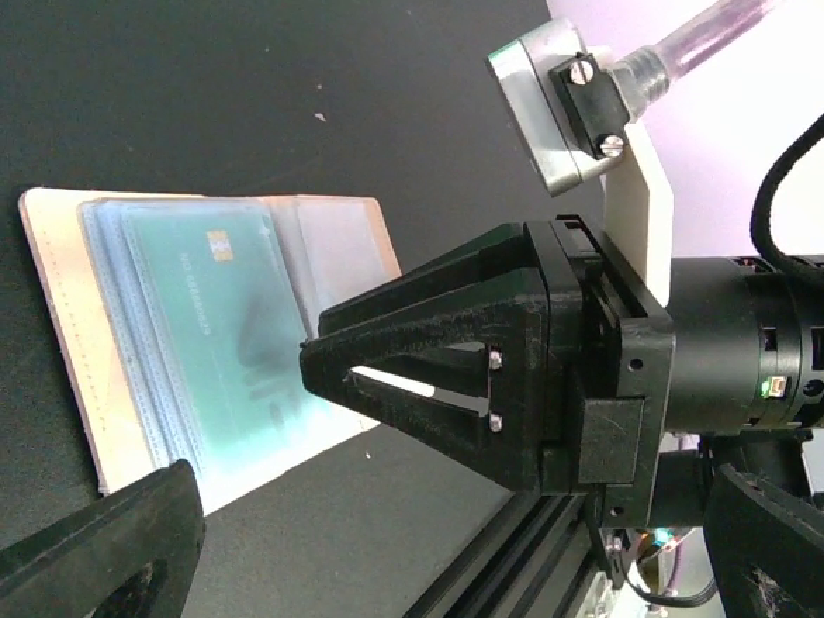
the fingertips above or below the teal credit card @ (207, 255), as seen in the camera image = below
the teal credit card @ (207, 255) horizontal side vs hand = left
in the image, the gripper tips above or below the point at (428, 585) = above
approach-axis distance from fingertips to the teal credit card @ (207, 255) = 10.1cm
